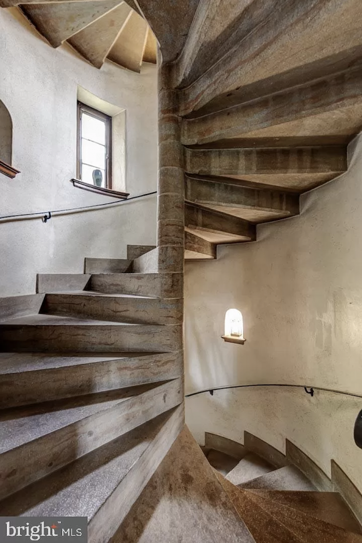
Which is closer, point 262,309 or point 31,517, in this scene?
point 31,517

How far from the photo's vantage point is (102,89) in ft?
9.25

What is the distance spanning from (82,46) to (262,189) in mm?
2491

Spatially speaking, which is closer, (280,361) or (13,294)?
(13,294)

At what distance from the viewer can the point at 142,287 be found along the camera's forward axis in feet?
5.63

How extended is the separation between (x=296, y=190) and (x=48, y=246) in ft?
7.63

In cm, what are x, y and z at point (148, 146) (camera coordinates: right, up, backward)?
(-42, 162, -309)

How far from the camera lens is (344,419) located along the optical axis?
180 centimetres

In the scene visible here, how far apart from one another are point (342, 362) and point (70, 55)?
12.7ft

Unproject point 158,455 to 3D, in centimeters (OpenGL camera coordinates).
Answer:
(-12, -99, -128)

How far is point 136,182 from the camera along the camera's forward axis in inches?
119

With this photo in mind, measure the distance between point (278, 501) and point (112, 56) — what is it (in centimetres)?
459

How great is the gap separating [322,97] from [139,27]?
251cm

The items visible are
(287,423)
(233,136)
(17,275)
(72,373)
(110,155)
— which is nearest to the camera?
(72,373)

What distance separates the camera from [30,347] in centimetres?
144

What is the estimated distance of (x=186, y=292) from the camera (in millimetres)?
3322

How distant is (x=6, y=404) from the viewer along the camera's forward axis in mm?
1092

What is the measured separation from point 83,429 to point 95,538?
0.34 meters

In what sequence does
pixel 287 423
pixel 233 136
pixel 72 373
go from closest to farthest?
1. pixel 72 373
2. pixel 233 136
3. pixel 287 423

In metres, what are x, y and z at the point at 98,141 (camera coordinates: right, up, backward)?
(-1.03, 1.63, -2.98)

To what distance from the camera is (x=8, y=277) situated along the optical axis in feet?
6.02

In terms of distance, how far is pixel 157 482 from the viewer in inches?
47.6
